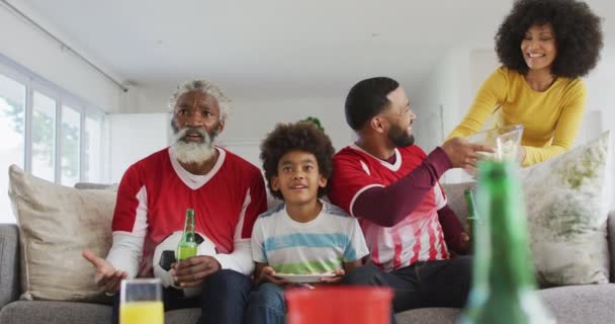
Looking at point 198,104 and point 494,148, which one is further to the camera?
point 198,104

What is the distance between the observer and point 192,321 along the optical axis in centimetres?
165

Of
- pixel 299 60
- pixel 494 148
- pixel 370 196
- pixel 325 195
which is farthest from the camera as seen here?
pixel 299 60

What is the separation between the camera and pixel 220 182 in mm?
1967

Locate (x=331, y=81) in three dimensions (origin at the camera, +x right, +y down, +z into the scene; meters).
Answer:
(0.35, -1.18, 8.88)

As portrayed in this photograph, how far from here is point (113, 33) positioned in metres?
6.39

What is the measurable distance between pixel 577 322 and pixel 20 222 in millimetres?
1577

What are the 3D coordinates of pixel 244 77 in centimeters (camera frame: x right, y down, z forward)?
(-89, -118, 845)

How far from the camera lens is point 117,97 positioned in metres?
8.56

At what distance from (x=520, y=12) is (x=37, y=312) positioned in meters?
2.17

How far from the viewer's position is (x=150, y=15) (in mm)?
5805

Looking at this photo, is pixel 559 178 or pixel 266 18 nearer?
pixel 559 178

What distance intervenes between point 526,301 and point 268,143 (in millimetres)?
1633

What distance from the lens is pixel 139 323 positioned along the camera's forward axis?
0.71m

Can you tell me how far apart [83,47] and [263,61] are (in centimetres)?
213

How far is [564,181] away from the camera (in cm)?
174

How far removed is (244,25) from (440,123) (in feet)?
10.3

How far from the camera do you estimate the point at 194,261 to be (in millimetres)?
1635

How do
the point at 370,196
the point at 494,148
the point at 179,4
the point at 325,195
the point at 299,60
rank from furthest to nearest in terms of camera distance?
the point at 299,60 → the point at 179,4 → the point at 325,195 → the point at 370,196 → the point at 494,148

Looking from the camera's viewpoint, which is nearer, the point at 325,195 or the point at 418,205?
the point at 418,205

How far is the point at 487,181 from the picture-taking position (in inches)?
15.3

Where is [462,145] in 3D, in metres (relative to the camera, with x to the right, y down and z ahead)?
(0.38, -0.04, 1.49)

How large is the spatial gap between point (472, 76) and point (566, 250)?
577 cm
